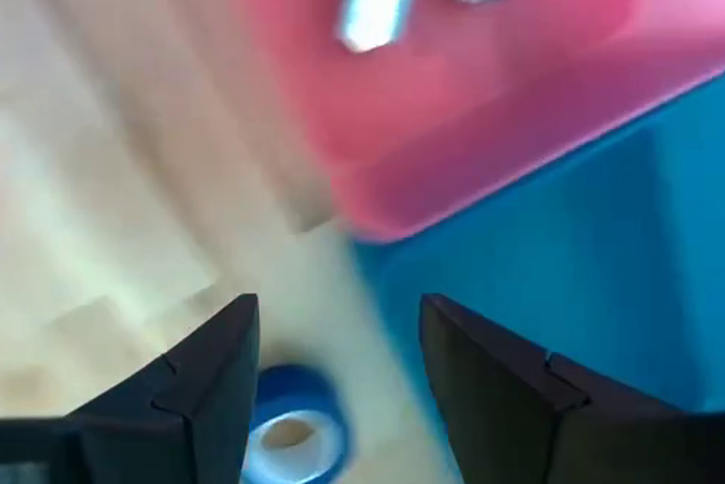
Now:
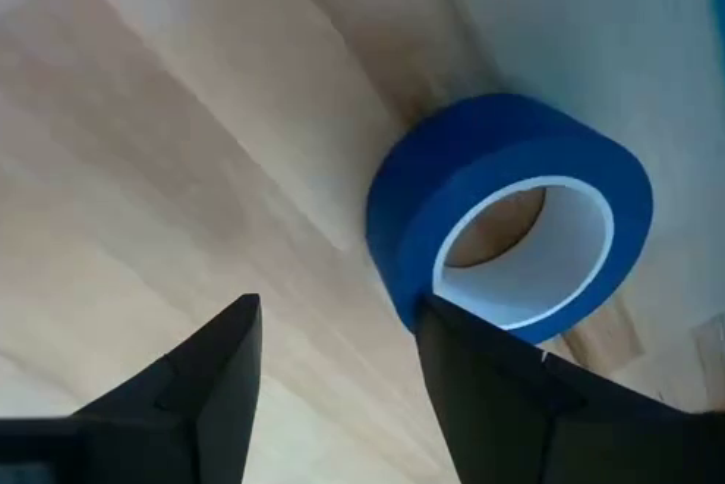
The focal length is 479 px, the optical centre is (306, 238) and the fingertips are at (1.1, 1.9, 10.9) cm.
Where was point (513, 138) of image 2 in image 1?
[300, 392]
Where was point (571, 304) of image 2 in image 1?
[315, 479]
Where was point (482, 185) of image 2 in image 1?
[282, 412]
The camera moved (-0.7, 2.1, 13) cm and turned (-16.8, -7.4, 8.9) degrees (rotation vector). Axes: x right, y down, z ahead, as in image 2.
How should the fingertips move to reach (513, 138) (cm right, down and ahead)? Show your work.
In image 1: (300, 392)
Lens distortion: small
Without the rotation = (300, 392) rotated by (16.8, 7.4, -8.9) degrees = (373, 242)
Disparity in x = 373 - 513 = -140 px
Pixels from centre = 373 - 306 = 67 px
Depth = (focal length · move right - pixels from centre · move ahead) / disparity = (479 · (-0.7) - 67 · 13) / (-140) = (-335.3 - 871) / (-140) = -1206.3 / (-140) = 8.6 cm
Right of the camera = (x - centre x) · depth / focal length = (513 - 306) · 8.6 / 479 = 3.7 cm
Down from the camera = (y - centre y) · depth / focal length = (138 - 238) · 8.6 / 479 = -1.8 cm
From the fingertips = (right, down, depth) - fingertips = (3.7, -1.8, 8.6) - (1.1, 1.9, 10.9) = (2.6, -3.7, -2.3) cm
Between the fingers? no
